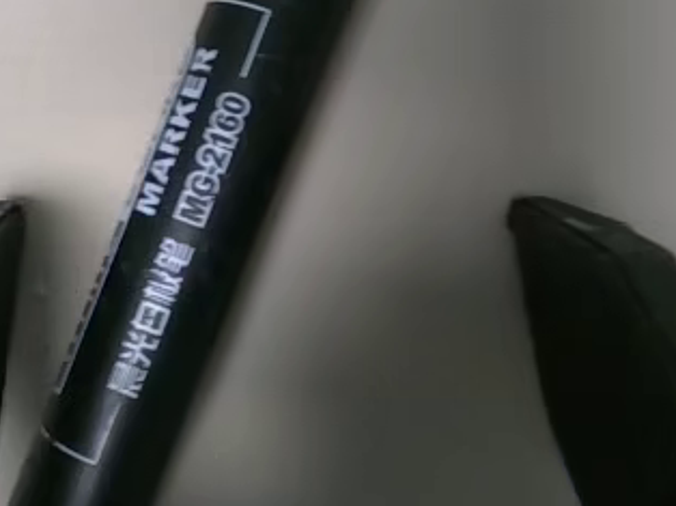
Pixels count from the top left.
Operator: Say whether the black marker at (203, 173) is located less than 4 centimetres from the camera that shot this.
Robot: no
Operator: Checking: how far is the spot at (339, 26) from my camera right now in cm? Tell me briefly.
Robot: Close to 11.0 centimetres.
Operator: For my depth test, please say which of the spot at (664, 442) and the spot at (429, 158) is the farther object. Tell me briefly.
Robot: Probably the spot at (429, 158).
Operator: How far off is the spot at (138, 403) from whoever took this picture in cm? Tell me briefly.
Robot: 10.6 centimetres from the camera.
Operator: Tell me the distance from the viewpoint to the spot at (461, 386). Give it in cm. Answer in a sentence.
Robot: I'd estimate 12.4 centimetres.
